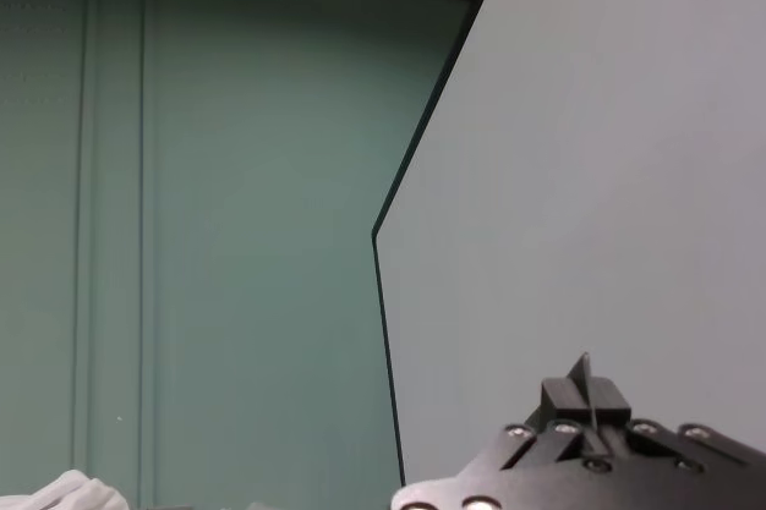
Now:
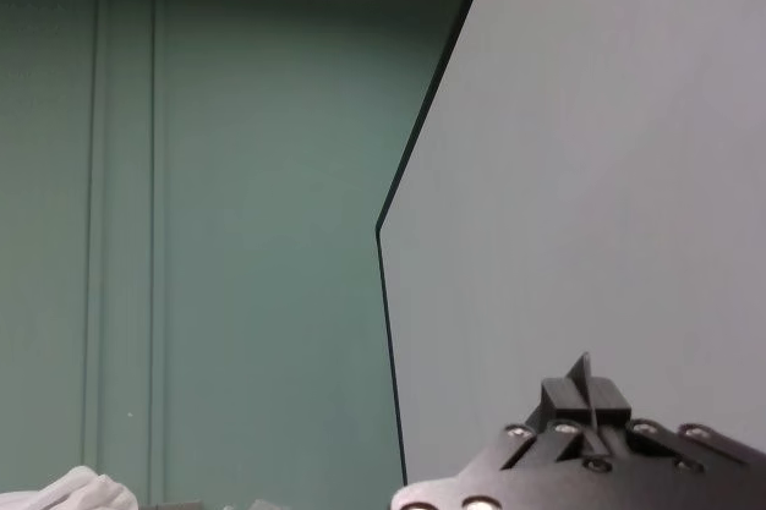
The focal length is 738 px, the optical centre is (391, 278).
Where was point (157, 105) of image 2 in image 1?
[146, 108]
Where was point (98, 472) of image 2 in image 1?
[89, 476]
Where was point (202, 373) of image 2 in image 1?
[193, 376]
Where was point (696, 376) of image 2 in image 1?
[707, 382]
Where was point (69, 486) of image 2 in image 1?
[61, 490]
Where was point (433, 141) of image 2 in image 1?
[434, 148]
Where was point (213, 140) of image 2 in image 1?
[203, 142]
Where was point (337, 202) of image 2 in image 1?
[327, 205]
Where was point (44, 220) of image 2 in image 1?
[33, 223]
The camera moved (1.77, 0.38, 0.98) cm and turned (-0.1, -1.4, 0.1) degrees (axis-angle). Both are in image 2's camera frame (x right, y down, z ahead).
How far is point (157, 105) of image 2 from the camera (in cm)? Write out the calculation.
Same point in image 1: (146, 108)
Lens distortion: small
With the camera's turn undone = (146, 108) rotated by (0.1, 1.4, -0.1) degrees = (165, 108)
Shift in x = 165 - 157 = 8 px, too small to triangulate
Depth by eye ≈ 168.1 cm
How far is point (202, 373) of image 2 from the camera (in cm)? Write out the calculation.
Same point in image 1: (193, 376)
Lens distortion: small
With the camera's turn undone = (193, 376) rotated by (0.1, 1.4, -0.1) degrees = (212, 374)
Shift in x = 212 - 202 = 10 px
Pixels from centre = 212 - 391 = -179 px
Depth = (focal length × move right - pixels from centre × move ahead) / shift = (738 × 1.77 - (-179) × 0.98) / 10 = (1306.26 - (-175.42)) / 10 = 1481.68 / 10 = 148.2 cm
